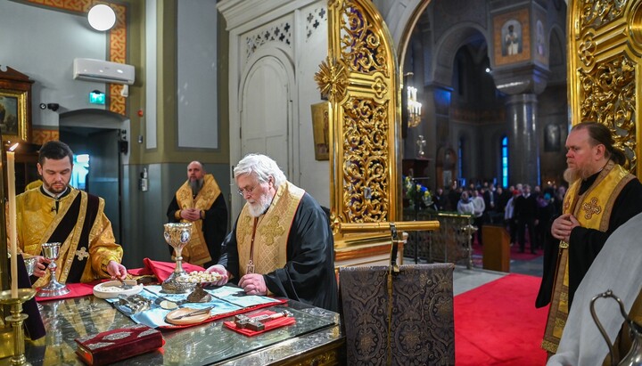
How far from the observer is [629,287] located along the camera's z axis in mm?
1601

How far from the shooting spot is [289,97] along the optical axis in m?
6.22

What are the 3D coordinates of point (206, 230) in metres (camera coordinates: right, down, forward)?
(-1.36, 0.56, 5.56)

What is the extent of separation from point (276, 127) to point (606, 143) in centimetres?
445

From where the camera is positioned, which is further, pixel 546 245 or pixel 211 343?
pixel 546 245

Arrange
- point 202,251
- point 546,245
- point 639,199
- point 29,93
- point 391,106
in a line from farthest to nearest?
1. point 29,93
2. point 202,251
3. point 391,106
4. point 546,245
5. point 639,199

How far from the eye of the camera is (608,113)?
2.89 metres

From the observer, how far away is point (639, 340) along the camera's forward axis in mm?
1301

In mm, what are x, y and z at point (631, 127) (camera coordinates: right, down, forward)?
(1825, -325, 2758)

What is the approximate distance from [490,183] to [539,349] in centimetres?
1619

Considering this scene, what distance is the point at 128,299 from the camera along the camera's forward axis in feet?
6.84

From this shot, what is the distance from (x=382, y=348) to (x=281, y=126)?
492cm

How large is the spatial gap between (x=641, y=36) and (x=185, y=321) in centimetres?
280

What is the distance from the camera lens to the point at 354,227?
3.78 metres

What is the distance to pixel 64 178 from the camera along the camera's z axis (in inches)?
111

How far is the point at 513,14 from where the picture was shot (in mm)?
13625

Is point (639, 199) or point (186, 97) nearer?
point (639, 199)

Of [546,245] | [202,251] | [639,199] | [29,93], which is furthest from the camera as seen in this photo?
[29,93]

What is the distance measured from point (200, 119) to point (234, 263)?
508 centimetres

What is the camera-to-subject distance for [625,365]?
1.29 m

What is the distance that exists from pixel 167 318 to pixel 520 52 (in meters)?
14.0

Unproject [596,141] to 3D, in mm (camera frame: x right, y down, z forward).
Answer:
(1548, -235, 2635)

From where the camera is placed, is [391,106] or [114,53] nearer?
[391,106]
